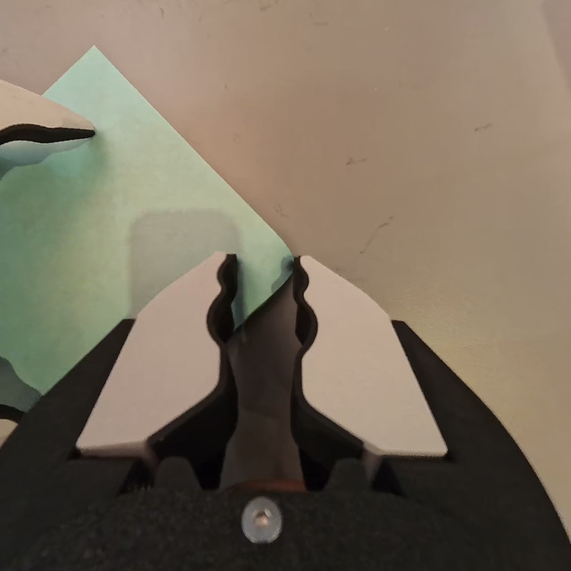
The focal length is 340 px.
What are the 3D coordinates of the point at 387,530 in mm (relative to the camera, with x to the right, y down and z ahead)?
(14, 35, 49)

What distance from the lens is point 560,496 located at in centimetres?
13.4

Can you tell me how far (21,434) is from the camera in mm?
61

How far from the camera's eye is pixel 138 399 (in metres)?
0.069

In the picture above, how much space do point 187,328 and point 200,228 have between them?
7.6cm

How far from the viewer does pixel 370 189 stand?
149 mm

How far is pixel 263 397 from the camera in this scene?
0.143m

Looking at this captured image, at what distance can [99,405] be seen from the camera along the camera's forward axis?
0.067 m

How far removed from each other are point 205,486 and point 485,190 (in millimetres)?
171

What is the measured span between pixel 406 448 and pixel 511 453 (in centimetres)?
1.9

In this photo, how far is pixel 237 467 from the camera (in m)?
0.141

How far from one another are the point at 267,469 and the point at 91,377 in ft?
0.311

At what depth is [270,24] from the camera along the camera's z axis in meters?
0.159

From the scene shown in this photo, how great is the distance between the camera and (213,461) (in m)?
0.141

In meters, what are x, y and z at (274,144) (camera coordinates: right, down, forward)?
(-0.006, -0.064, 0.154)

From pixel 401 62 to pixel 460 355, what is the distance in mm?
129

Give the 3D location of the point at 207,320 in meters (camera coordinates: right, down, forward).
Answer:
(-0.022, 0.009, 0.090)
